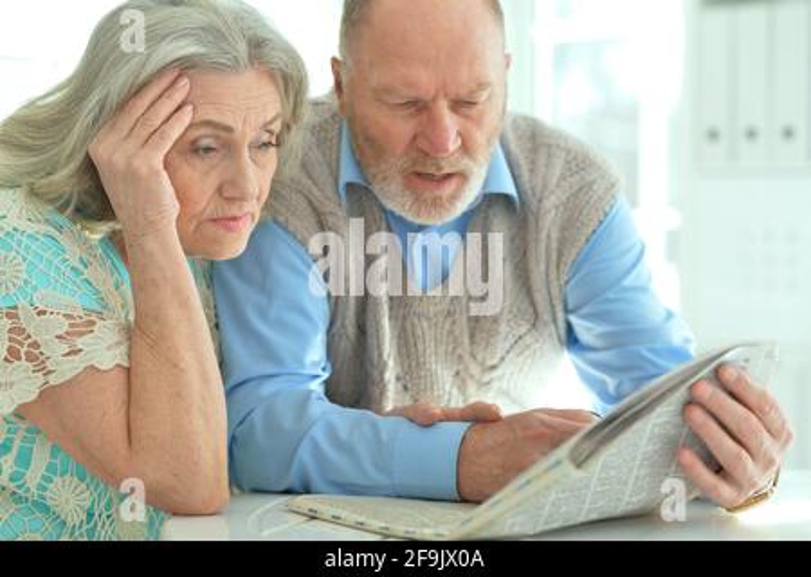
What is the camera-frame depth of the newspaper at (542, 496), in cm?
172.0
